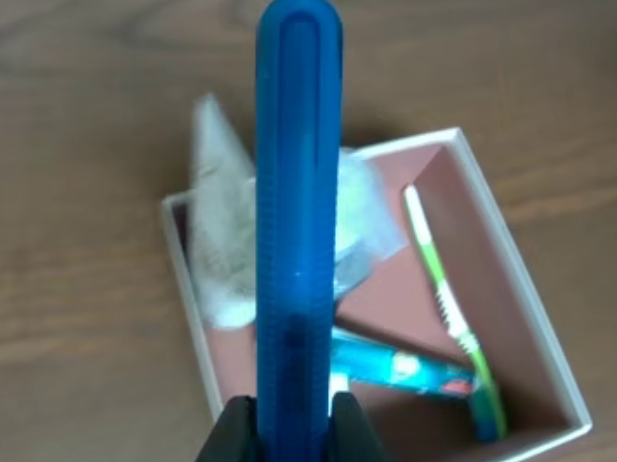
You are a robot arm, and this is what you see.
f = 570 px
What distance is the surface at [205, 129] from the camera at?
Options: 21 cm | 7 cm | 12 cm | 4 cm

21 cm

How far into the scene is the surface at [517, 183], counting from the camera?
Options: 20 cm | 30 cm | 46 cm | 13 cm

46 cm

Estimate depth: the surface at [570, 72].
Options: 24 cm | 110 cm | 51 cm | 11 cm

51 cm

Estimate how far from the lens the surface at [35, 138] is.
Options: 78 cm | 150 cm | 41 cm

41 cm

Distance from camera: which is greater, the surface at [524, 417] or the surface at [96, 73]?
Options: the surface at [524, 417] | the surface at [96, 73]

the surface at [96, 73]

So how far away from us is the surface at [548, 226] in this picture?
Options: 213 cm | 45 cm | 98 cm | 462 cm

45 cm

